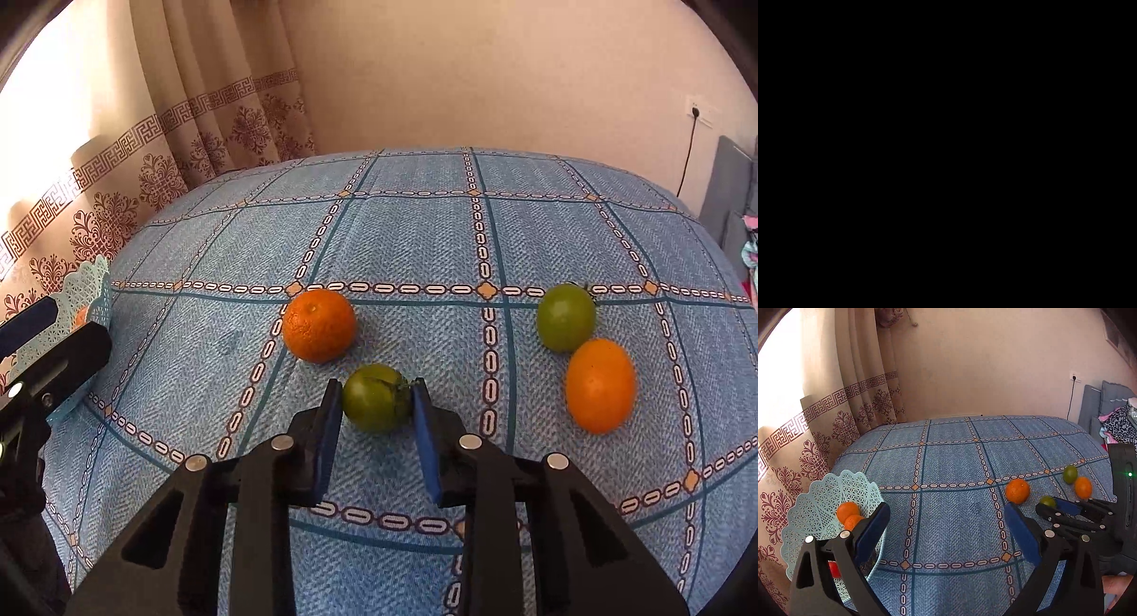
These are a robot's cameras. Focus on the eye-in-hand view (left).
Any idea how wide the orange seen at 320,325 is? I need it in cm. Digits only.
3.9

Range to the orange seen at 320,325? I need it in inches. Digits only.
5.4

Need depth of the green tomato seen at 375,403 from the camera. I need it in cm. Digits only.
10.8

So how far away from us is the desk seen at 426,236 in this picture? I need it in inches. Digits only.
8.2

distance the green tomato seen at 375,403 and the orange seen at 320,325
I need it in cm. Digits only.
4.8

